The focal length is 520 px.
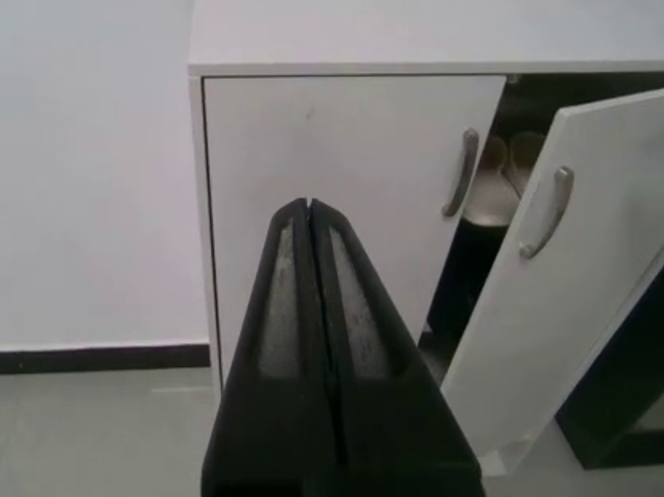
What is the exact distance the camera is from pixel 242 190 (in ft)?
1.413

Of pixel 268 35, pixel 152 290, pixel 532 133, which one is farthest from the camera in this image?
pixel 152 290

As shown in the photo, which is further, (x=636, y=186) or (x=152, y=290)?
(x=152, y=290)

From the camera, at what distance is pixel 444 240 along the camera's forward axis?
0.526m

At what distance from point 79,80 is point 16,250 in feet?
1.020

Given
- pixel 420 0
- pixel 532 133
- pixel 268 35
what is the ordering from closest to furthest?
1. pixel 268 35
2. pixel 420 0
3. pixel 532 133

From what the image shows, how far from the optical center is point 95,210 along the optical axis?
72.6cm

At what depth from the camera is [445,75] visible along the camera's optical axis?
1.321ft

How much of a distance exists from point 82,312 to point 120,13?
519 mm

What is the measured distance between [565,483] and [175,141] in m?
0.868

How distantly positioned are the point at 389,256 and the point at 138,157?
37.6cm

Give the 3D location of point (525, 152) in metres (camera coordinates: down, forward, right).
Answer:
(-0.113, 0.649, 0.225)

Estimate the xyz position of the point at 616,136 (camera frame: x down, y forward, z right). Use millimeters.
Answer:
(-85, 423, 212)

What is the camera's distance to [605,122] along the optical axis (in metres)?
0.404

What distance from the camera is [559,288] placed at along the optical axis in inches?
21.71

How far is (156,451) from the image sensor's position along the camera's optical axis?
0.885 meters

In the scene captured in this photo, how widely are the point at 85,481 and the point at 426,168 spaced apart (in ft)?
2.523

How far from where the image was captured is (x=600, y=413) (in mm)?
890

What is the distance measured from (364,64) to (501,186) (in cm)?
29.6

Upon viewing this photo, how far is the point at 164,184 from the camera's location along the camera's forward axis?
0.719m

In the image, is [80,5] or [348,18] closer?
[348,18]

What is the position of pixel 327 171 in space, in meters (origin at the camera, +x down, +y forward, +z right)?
(-0.064, 0.438, -0.005)

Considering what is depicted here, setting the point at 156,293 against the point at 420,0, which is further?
the point at 156,293
